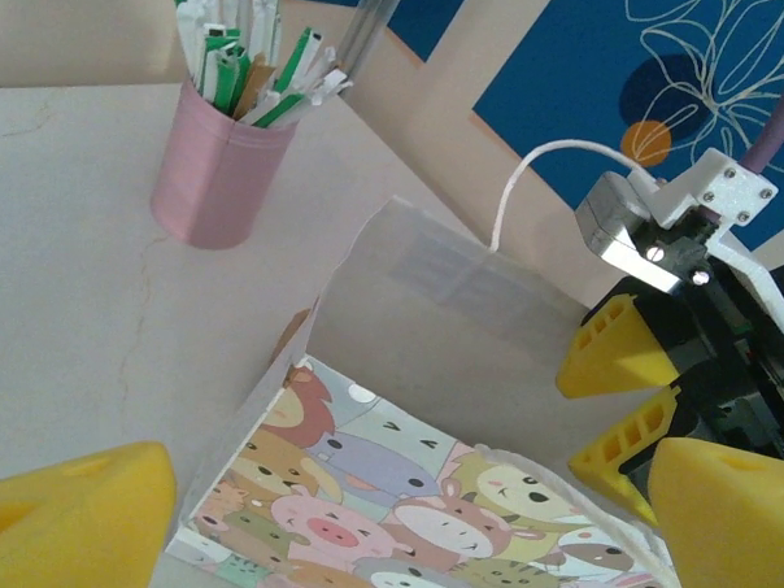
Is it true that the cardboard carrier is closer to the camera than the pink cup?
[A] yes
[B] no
A

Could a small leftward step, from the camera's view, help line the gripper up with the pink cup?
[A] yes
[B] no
A

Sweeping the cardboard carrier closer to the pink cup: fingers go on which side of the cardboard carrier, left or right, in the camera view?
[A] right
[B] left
A

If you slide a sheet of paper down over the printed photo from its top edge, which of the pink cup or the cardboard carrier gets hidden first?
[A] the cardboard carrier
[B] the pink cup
B

